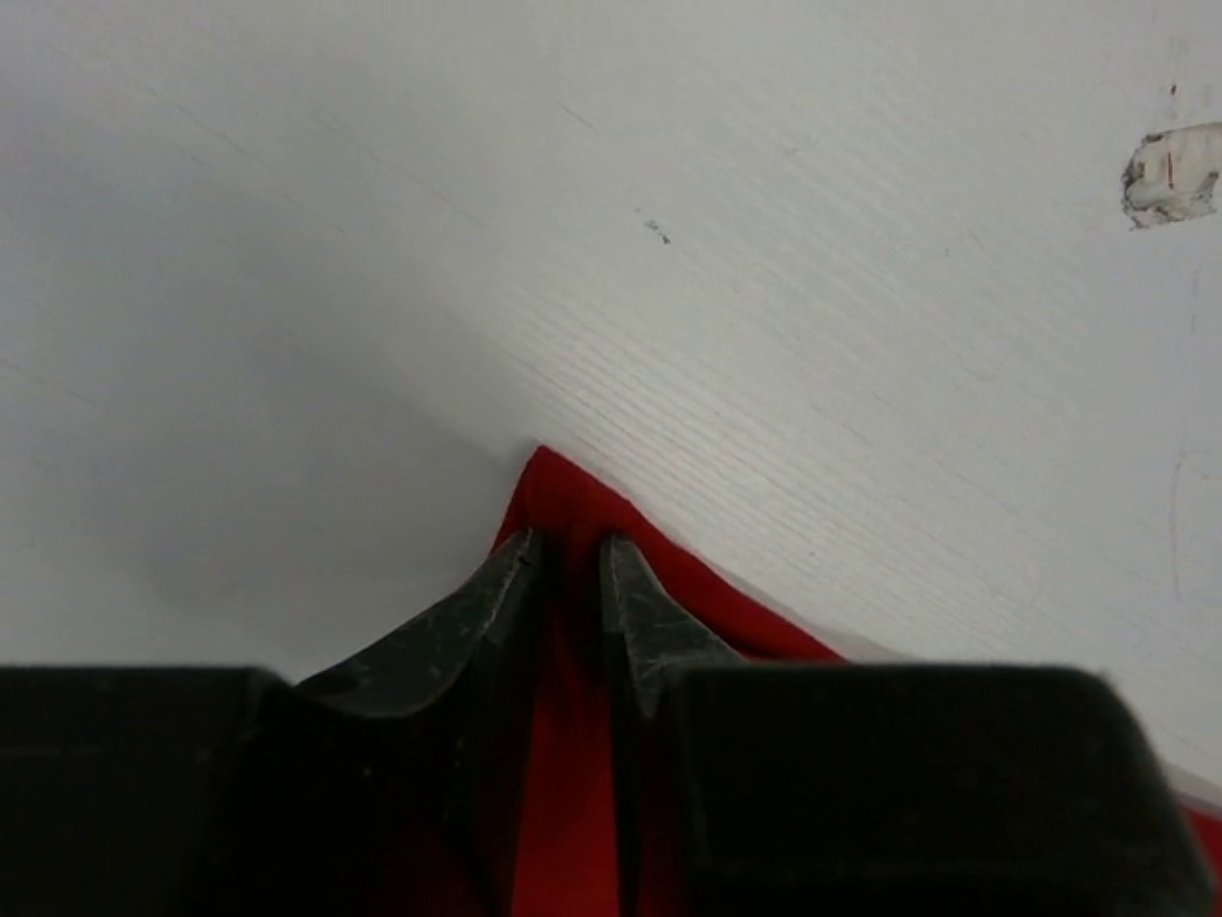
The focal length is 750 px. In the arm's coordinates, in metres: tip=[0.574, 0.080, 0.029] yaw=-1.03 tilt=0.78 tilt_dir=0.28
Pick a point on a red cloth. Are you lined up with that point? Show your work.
Red cloth: at (566, 851)
Spot straight below the gripper: (566, 545)
Gap right in the image: about 0.000 m
Gap up in the image: about -0.069 m
Image right, in the arm's axes = (cos(yaw), sin(yaw)) = (cos(-1.03), sin(-1.03)) = (0.515, -0.857)
Image up, in the arm's axes = (-sin(yaw), cos(yaw)) = (0.857, 0.515)
Move = gap right * image right + gap up * image up = 0.000 * (0.515, -0.857) + (-0.069) * (0.857, 0.515) = (-0.059, -0.036) m
Target = tip + move = (0.574, 0.080) + (-0.059, -0.036) = (0.515, 0.044) m
Distance to move = sqrt((-0.059)^2 + (-0.036)^2) = 0.069 m
Lined up (within 0.02 m)? 0.069 >= 0.02, so no
